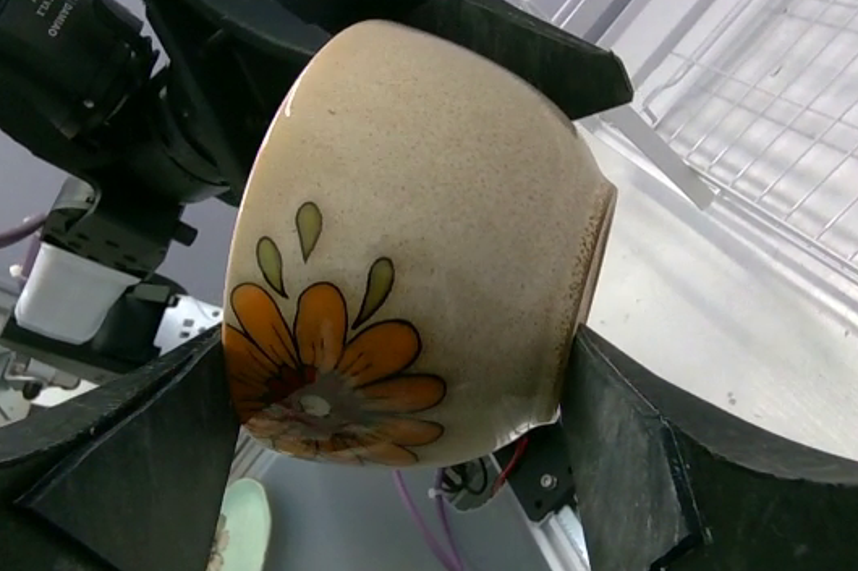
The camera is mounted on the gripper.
Input: Quick one: is the mug under 5 centimeters wide? (Y/N)
Output: N
